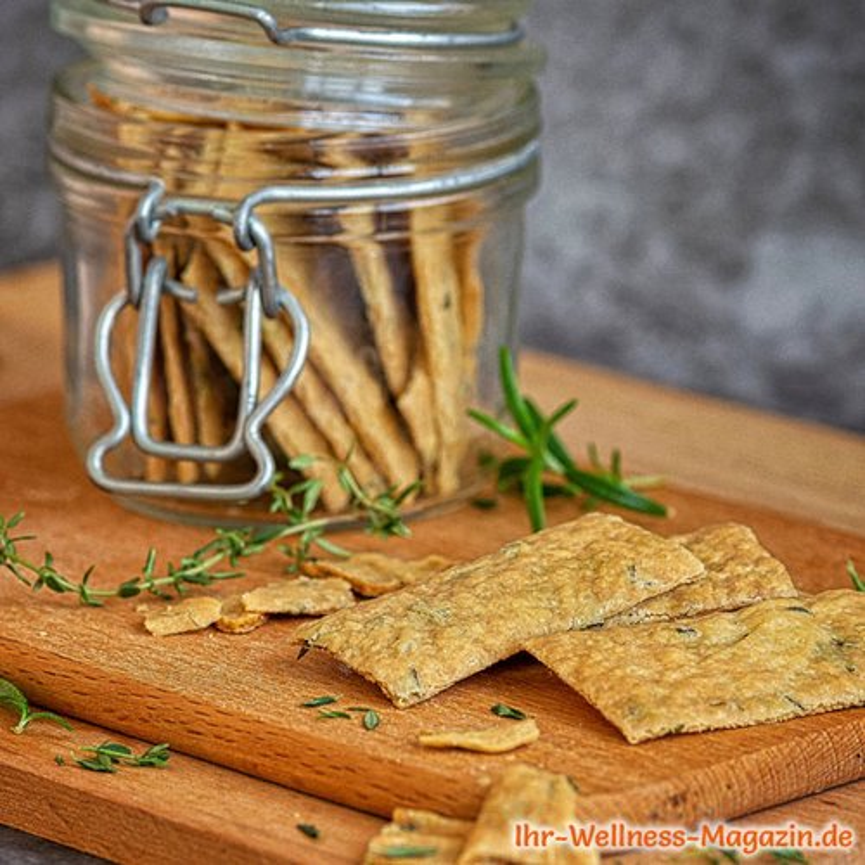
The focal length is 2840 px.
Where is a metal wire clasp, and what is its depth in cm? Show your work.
Location: (146, 345)
Edge pixels: (187, 497), (198, 199)
Size in the image = sqrt((198 - 187)**2 + (497 - 199)**2) = 298 px
Physical size ~ 6.2 cm
Depth = focal length * physical size / size in the image = 2840 * 6.2 / 298 = 59.1 cm
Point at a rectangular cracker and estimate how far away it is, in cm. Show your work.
Location: (500, 604)
Edge pixels: (310, 646), (680, 545)
Size in the image = sqrt((680 - 310)**2 + (646 - 545)**2) = 384 px
Physical size ~ 7.2 cm
Depth = focal length * physical size / size in the image = 2840 * 7.2 / 384 = 53.2 cm
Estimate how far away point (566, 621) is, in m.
0.53
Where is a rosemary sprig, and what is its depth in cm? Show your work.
Location: (554, 457)
Edge pixels: (473, 409), (661, 516)
Size in the image = sqrt((661 - 473)**2 + (516 - 409)**2) = 216 px
Physical size ~ 4.7 cm
Depth = focal length * physical size / size in the image = 2840 * 4.7 / 216 = 61.8 cm
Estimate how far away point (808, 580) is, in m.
0.59
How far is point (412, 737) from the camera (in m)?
0.51
